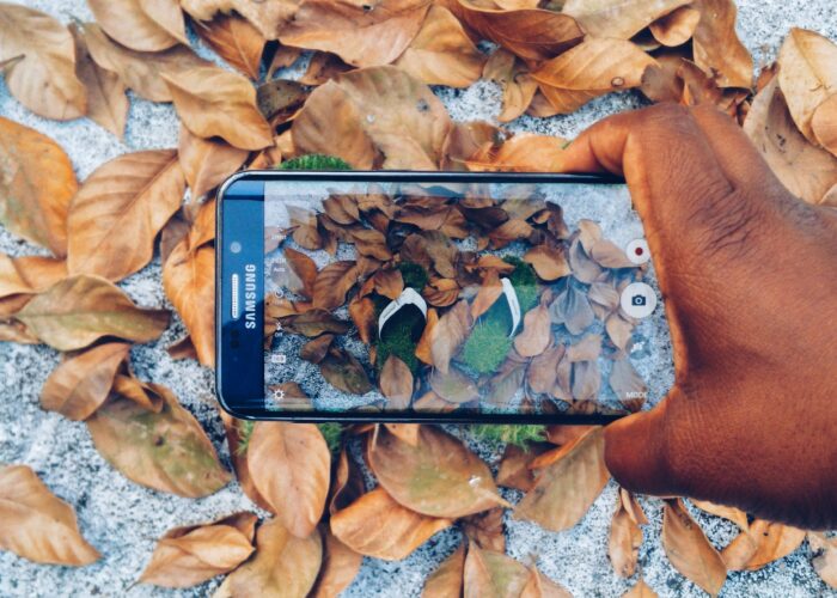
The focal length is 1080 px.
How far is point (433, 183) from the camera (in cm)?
33.8
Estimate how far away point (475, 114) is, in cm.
36.7
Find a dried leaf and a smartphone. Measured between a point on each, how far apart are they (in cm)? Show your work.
Dried leaf: pixel (374, 120), depth: about 35.4 cm
Smartphone: pixel (435, 297), depth: about 33.5 cm
Gap across the image: about 6.1 cm
Depth gap = 35.4 - 33.5 = 1.9 cm
Total distance = sqrt(gap across the image^2 + depth gap^2) = sqrt(6.1^2 + 1.9^2) = 6.4 cm
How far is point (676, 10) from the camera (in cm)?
35.6
